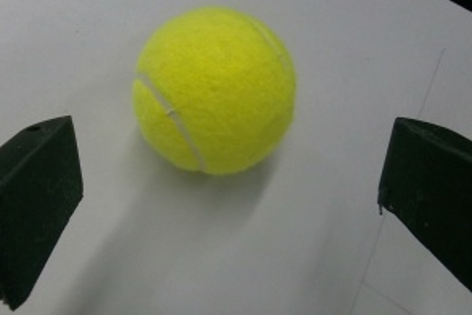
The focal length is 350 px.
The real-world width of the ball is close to 0.06 m.
